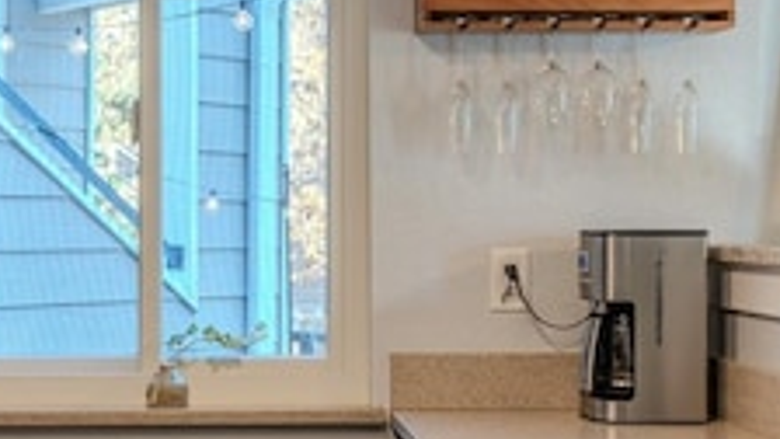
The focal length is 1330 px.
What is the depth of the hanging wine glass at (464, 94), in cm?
270.5
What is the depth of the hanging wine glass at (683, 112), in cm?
270.5
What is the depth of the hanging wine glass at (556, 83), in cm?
270.5
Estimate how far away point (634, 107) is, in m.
2.69
